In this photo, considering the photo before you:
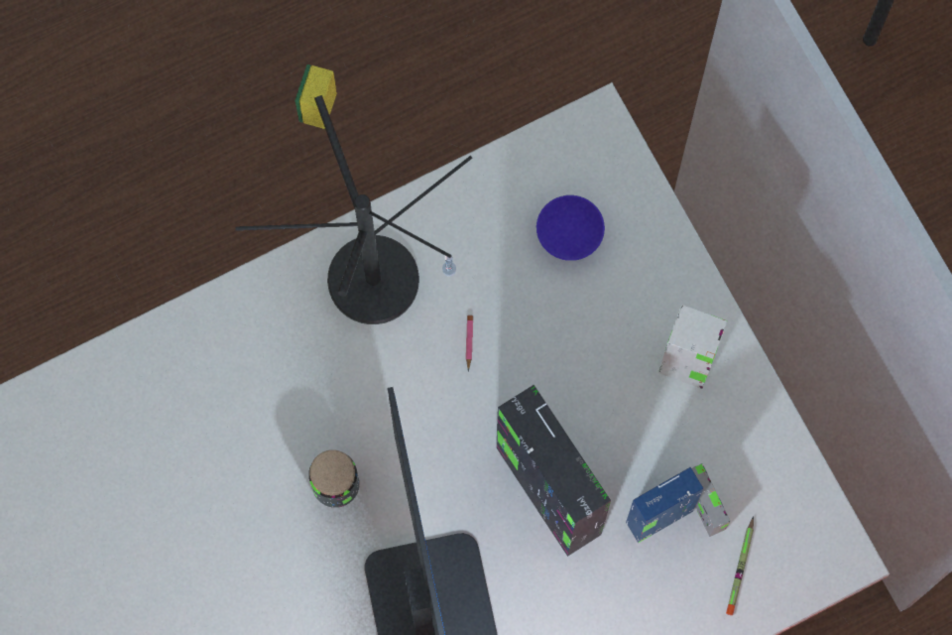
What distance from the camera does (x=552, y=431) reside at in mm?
3435

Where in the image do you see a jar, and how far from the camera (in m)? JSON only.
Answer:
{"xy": [334, 478], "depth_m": 3.596}

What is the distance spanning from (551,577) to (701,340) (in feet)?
1.367

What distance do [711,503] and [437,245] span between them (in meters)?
0.574

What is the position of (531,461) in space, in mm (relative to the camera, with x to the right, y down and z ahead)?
(76, 198, 3451)

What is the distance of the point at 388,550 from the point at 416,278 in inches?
16.24

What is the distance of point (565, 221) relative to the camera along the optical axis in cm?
379.5

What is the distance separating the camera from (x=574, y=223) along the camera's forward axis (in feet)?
12.447

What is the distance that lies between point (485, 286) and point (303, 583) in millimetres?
522

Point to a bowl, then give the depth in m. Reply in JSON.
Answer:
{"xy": [570, 227], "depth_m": 3.792}

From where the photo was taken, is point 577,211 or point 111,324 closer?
point 577,211

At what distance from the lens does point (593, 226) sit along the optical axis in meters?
3.787

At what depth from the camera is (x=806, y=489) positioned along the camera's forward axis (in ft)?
12.119

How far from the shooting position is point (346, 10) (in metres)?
4.889

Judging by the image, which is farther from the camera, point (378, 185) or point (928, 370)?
point (378, 185)

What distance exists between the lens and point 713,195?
4430 mm

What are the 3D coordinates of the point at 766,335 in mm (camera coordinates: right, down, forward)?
(527, 33, 4557)

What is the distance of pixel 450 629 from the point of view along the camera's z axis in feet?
11.913

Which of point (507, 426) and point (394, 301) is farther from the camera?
point (394, 301)
